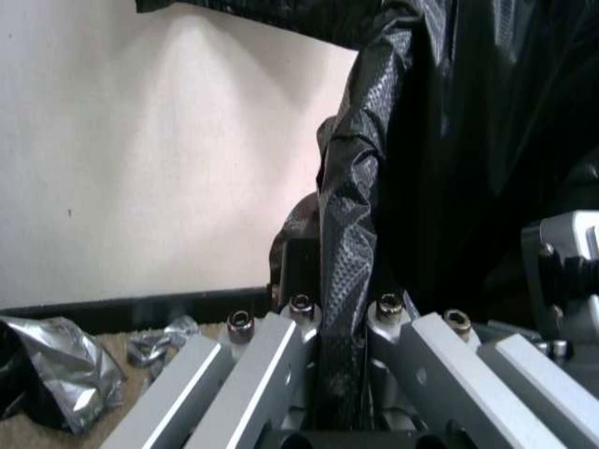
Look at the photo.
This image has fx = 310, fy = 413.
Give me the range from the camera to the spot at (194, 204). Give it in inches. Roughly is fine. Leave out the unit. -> 17
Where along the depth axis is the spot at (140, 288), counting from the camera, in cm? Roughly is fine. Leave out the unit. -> 47
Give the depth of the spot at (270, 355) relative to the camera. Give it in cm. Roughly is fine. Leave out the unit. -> 8
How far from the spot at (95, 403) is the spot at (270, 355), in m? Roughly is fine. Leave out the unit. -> 0.37
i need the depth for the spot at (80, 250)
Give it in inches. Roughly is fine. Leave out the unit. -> 16
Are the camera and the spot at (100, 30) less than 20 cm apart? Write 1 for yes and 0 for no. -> 0
